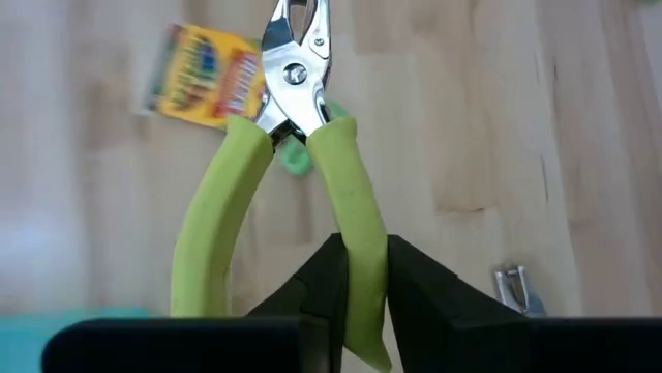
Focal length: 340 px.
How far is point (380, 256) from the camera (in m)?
0.092
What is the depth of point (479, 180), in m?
0.235
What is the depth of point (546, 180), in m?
0.232
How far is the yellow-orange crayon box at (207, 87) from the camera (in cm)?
25.1
